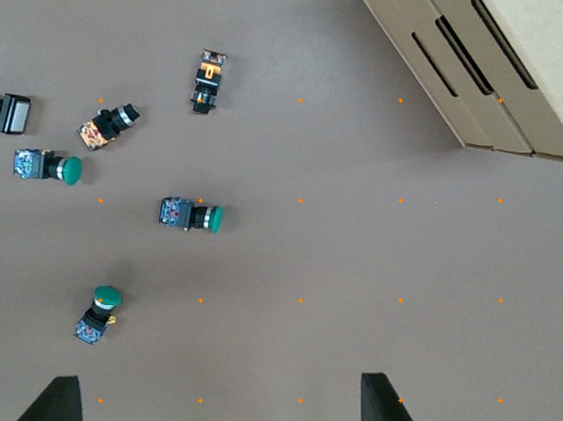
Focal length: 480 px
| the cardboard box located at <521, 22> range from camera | 36cm |
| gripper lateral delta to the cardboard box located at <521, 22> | Right 22cm |
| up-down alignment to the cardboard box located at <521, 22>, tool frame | Up 18cm |
